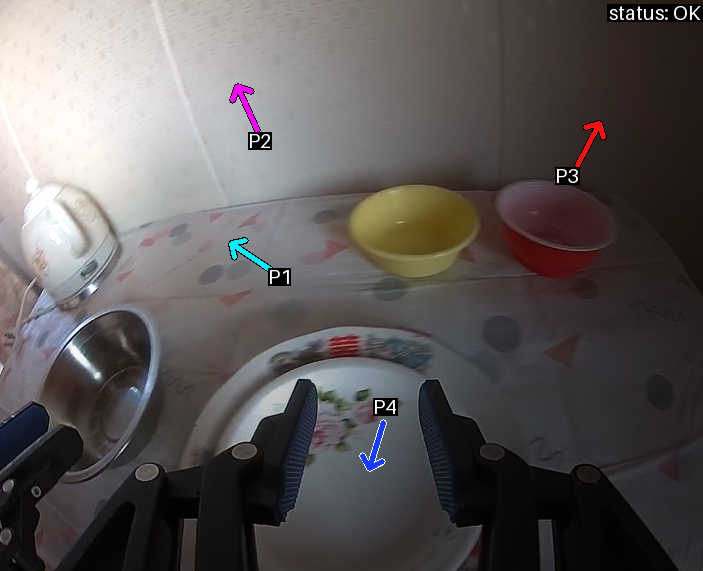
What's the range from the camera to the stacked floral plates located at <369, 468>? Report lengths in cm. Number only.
17.2
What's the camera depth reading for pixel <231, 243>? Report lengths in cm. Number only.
38.3
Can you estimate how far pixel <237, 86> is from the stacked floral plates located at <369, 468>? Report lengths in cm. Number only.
41.1
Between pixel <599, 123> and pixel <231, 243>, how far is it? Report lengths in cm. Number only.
51.6
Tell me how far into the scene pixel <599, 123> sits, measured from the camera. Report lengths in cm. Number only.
32.3
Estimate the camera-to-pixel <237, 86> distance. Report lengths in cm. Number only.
33.5
